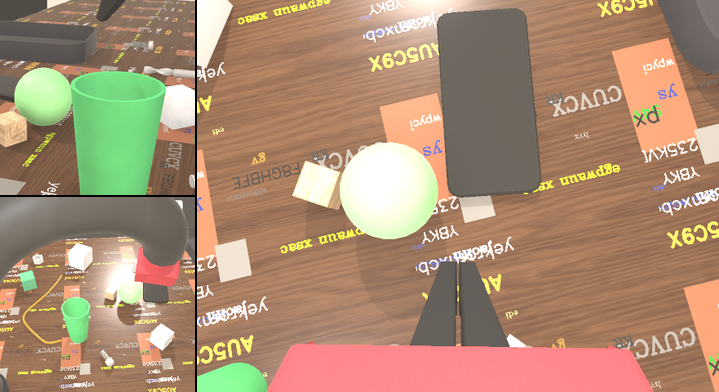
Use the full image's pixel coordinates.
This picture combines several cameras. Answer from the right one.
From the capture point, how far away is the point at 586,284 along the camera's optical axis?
0.941 ft

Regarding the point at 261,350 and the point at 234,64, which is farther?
the point at 234,64

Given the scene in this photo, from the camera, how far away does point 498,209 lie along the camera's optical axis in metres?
0.294

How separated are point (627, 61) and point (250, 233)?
0.329 metres

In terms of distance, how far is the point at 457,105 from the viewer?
29.5 centimetres

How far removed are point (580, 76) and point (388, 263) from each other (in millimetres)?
213

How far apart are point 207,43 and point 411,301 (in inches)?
10.29

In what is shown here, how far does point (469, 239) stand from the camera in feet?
0.958

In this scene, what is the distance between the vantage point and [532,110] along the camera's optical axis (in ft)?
0.965

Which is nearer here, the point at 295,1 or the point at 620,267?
the point at 620,267

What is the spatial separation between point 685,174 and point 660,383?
0.158 metres

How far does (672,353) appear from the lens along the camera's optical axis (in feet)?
0.920

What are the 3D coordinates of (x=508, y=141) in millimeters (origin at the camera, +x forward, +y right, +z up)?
(292, 39, 42)

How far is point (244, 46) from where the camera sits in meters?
0.312

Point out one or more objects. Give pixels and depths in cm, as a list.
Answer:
- phone (488, 103): 29.5 cm
- block (319, 185): 27.1 cm
- ball (388, 190): 23.0 cm

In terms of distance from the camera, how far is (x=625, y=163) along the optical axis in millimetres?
297

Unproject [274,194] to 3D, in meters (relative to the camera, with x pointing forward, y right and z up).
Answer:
(0.298, -0.144, 0.001)

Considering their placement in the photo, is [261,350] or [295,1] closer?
[261,350]
